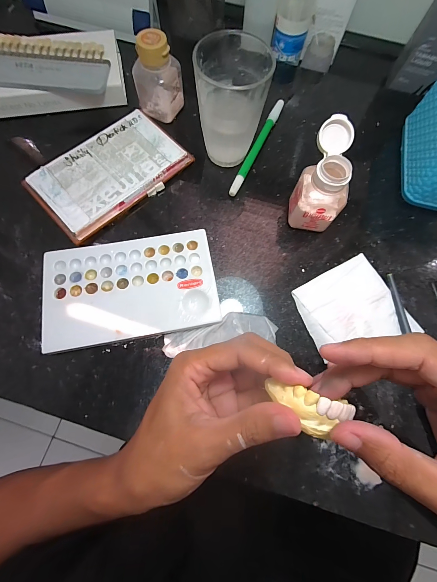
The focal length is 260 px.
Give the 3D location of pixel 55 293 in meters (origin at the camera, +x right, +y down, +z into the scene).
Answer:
(-0.145, 0.002, 0.230)

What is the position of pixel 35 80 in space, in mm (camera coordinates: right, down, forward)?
(-192, -221, 268)

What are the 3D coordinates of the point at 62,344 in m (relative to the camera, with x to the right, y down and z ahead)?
(-0.133, 0.045, 0.219)

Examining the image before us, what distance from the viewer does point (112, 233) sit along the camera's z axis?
26.3 cm

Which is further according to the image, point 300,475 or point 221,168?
point 221,168

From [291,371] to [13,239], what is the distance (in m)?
0.284

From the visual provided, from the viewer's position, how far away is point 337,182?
0.690ft

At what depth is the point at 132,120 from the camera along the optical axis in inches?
11.23

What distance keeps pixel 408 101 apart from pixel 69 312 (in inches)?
18.35

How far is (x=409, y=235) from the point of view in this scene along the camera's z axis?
273mm

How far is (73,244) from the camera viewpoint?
253 millimetres

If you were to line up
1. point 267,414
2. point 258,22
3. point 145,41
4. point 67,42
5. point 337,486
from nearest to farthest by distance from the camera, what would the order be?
point 267,414
point 337,486
point 145,41
point 67,42
point 258,22

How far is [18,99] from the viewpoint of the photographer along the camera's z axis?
0.280m

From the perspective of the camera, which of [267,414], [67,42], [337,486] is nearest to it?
[267,414]

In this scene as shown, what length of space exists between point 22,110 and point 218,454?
0.395 metres

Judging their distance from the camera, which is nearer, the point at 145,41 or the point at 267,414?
the point at 267,414

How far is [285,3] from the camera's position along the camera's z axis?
1.012 ft

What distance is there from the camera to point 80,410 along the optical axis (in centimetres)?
21.3

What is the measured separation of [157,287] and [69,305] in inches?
3.09

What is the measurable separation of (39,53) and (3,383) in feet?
1.150

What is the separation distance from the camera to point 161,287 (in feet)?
0.778

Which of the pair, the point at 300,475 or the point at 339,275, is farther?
the point at 339,275

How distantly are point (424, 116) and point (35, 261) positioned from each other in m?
0.424
